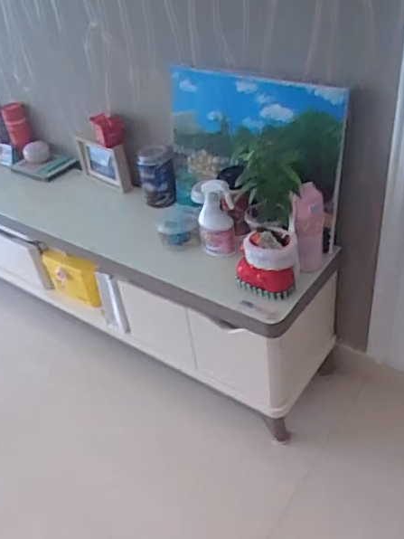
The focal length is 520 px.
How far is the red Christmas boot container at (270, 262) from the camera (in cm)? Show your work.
Endpoints: (269, 226), (269, 297)
Actual span ≈ 15.5 cm
Span in the image = 297 - 226 = 71 px
Distance = focal length * actual span / span in the image = 520 * 15.5 / 71 = 113.5 cm
